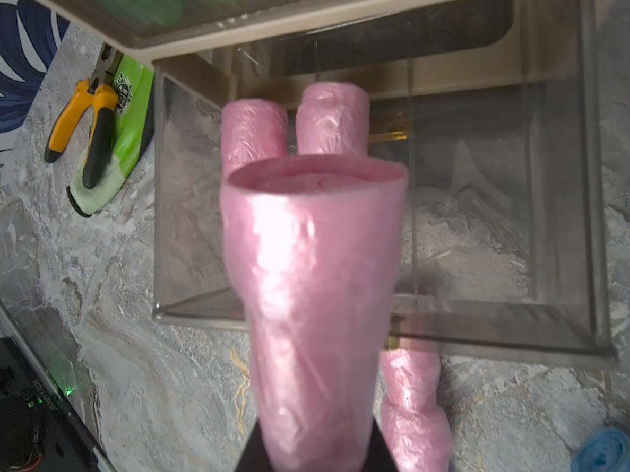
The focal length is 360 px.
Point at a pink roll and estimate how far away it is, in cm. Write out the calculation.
Pixel: (332, 118)
Edges: (296, 117), (369, 119)
Apparent size = √((369 − 296)² + (119 − 117)²) = 73 px
True size ≈ 3.5 cm
Depth = focal length × true size ÷ apparent size = 360 × 3.5 ÷ 73 = 17.3 cm
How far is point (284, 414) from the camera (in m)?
0.065
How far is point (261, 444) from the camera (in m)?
0.072
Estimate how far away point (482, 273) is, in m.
0.249
